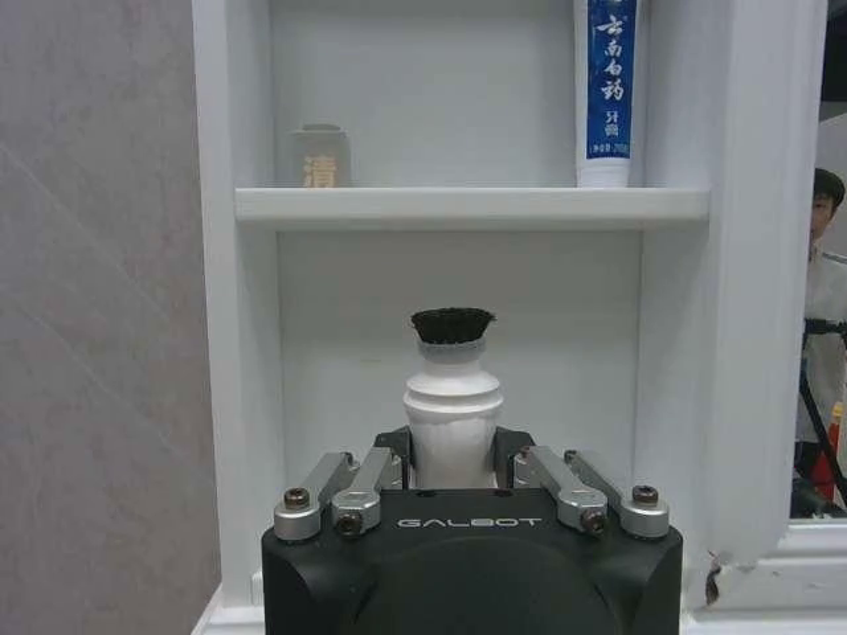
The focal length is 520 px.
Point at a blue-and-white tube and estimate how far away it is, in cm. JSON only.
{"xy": [604, 23], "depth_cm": 32.0}
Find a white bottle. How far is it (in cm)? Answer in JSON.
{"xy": [451, 400], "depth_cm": 21.3}
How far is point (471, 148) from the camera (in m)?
0.373
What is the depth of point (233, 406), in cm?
29.2
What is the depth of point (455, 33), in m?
0.363
